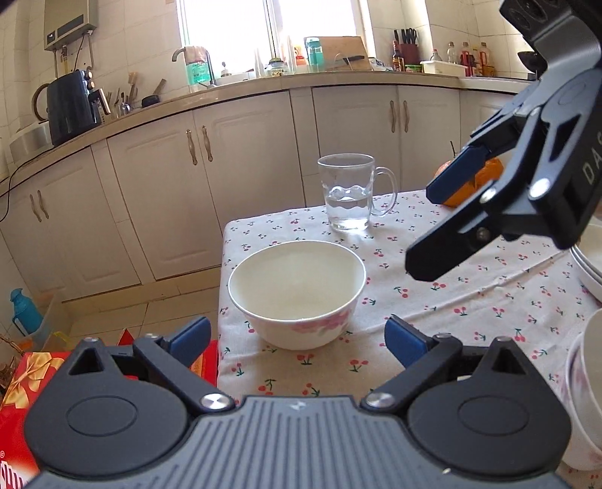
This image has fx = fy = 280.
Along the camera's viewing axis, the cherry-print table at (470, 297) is 0.239 meters out.
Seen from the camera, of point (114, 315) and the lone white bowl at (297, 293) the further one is point (114, 315).
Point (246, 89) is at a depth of 0.866 meters.
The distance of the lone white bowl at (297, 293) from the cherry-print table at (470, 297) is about 0.176 meters.
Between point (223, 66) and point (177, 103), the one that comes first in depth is point (177, 103).
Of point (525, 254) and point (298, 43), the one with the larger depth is point (298, 43).
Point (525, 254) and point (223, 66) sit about 1.582 meters from each other.
